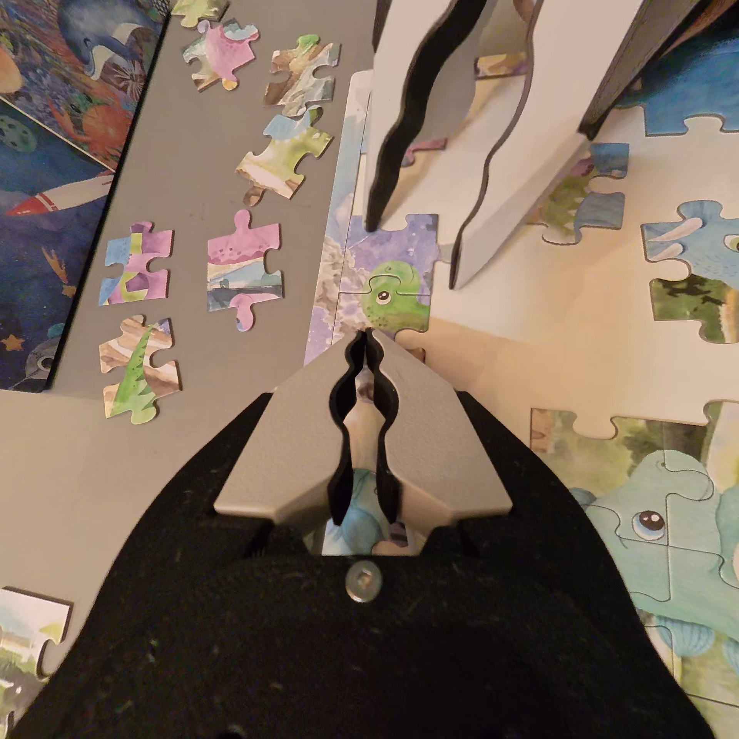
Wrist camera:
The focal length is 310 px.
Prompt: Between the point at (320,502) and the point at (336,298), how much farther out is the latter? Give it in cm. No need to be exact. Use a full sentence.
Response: Depth-wise, the point at (336,298) exceeds the point at (320,502) by 9 cm.

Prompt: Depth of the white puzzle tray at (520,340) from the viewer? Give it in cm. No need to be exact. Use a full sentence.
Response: The scene depth at the white puzzle tray at (520,340) is 14 cm.

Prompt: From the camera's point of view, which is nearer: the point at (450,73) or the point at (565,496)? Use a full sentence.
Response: Between the point at (450,73) and the point at (565,496), the one that comes first in depth is the point at (565,496).

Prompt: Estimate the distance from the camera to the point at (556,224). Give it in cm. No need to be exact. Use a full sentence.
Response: From the viewpoint of this photo, the point at (556,224) is 15 cm away.

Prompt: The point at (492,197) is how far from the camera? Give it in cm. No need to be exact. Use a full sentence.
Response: The estimated depth of the point at (492,197) from the camera is 11 cm.

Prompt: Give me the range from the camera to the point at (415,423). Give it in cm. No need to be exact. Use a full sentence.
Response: From where the picture was taken, the point at (415,423) is about 9 cm away.

